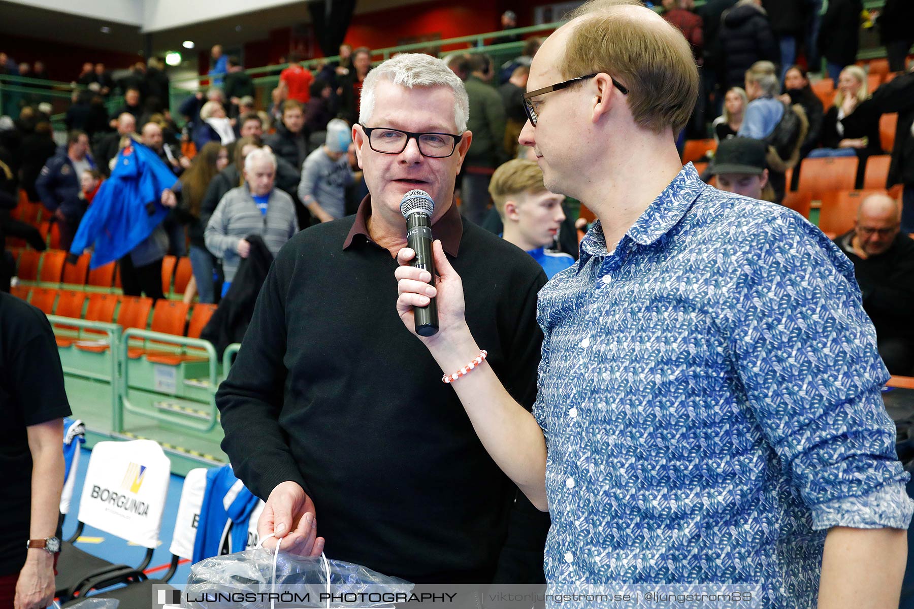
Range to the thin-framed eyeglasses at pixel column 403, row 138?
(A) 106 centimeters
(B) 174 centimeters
B
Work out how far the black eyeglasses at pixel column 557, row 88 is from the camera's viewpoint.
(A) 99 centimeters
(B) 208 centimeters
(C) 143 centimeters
C
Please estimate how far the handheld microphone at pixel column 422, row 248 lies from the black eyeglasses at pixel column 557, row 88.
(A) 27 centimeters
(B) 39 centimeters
A
